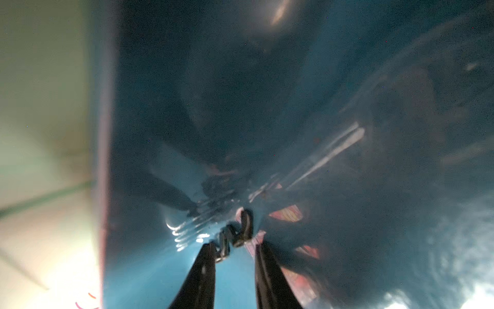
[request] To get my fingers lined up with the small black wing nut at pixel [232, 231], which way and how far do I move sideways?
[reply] I'd say 4 mm to the left.
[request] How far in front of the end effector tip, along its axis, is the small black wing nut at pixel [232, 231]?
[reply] I'd say 14 mm.
